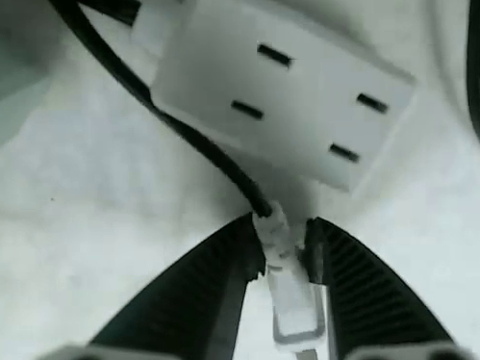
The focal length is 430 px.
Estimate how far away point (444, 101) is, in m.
0.125
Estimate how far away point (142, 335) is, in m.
0.085
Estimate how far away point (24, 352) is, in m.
0.130
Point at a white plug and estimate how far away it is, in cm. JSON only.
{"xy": [292, 297], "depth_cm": 12.5}
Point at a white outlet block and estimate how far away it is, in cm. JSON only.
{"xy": [283, 100], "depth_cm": 9.7}
